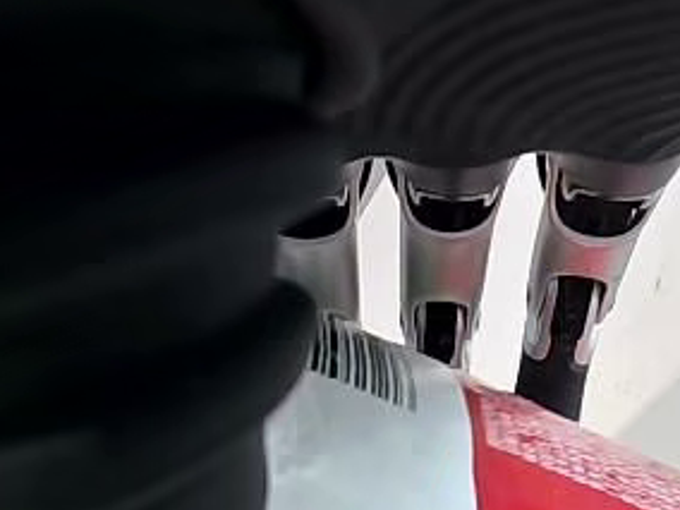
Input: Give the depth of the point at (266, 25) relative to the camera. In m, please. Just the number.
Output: 0.052
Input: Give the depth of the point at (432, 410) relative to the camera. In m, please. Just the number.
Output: 0.094
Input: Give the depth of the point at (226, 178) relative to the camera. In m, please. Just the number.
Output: 0.052
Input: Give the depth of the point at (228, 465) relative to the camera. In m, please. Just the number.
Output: 0.061
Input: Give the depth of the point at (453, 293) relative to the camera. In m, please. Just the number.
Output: 0.143
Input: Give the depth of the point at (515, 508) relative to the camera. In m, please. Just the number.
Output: 0.088
